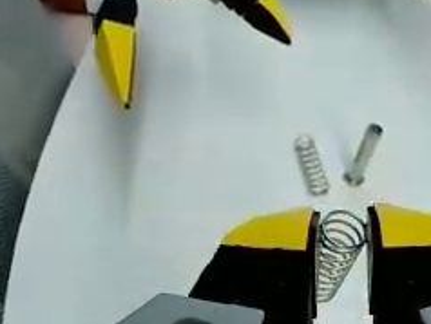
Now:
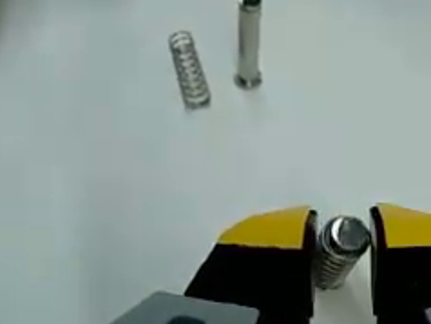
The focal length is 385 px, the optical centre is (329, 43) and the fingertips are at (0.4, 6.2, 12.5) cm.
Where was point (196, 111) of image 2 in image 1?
[317, 197]
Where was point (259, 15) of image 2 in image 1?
[378, 139]
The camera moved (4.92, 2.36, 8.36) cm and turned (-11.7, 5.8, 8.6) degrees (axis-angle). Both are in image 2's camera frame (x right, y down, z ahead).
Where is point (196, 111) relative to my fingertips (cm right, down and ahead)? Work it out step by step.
Match in image 1: (317, 197)
Lens distortion: too large to triangulate
Depth by eye ≈ 20.3 cm
Right of the camera ≈ -7.4 cm
Down from the camera ≈ 3.8 cm
Offset = (right, down, depth) - fingertips = (-7.4, 3.8, 20.3) - (0.4, 6.2, 12.5) = (-7.8, -2.4, 7.8) cm
Between the fingers? no
